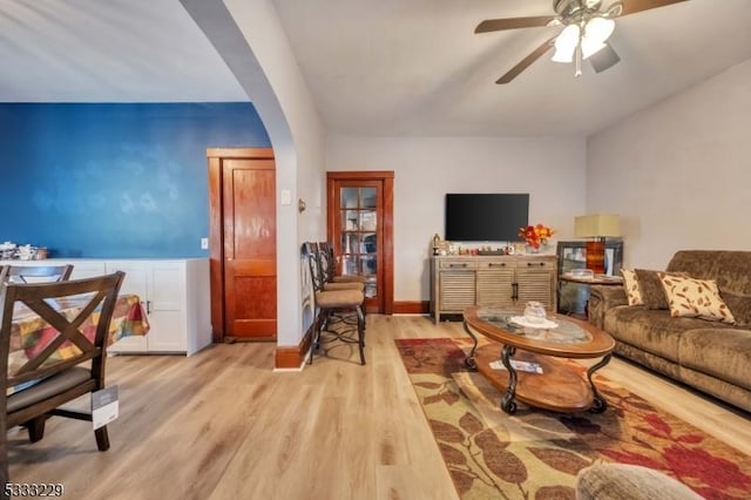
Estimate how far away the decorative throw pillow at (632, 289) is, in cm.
273.8
